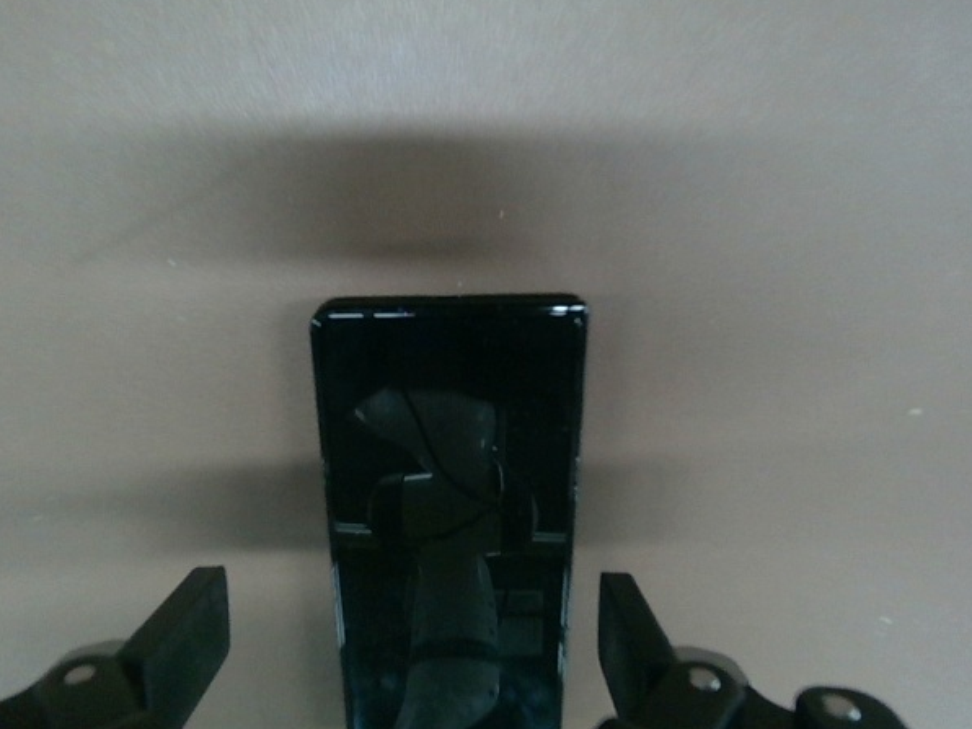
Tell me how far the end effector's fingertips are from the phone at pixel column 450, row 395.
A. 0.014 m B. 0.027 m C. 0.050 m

C.

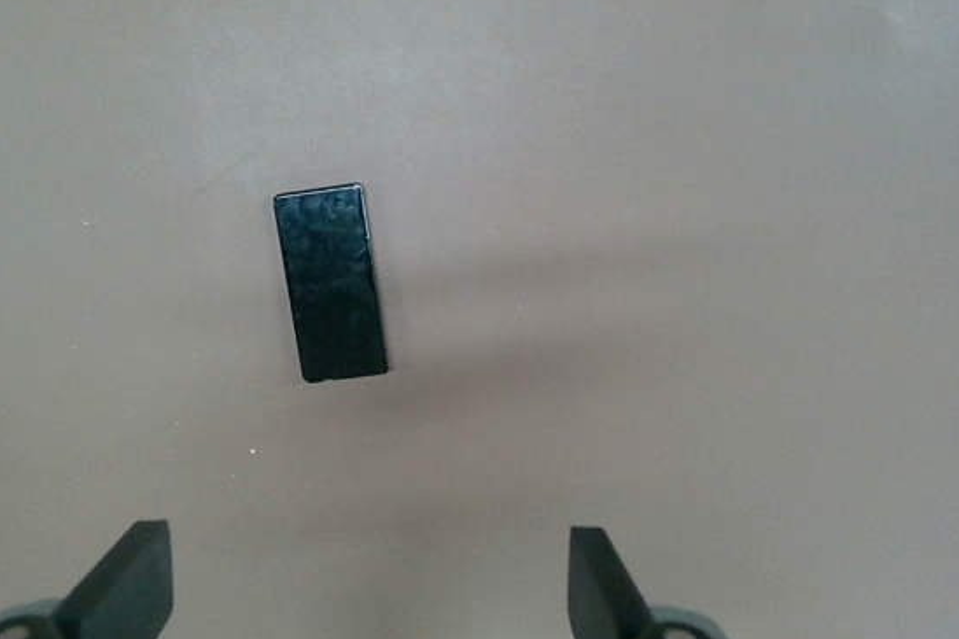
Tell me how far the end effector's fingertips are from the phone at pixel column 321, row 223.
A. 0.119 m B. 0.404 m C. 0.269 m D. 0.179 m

B.

